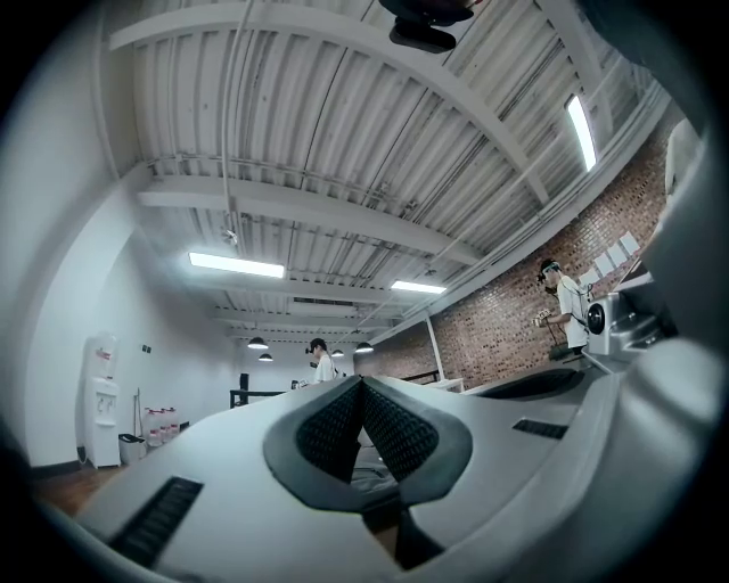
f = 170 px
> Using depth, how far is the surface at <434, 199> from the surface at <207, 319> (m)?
It's about 5.45 metres.
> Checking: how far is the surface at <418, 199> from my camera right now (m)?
I'd say 2.07 metres.
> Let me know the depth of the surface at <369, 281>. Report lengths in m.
Roughly 3.81 metres from the viewpoint.
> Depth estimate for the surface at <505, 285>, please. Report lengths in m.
The surface at <505, 285> sits about 2.82 metres away.
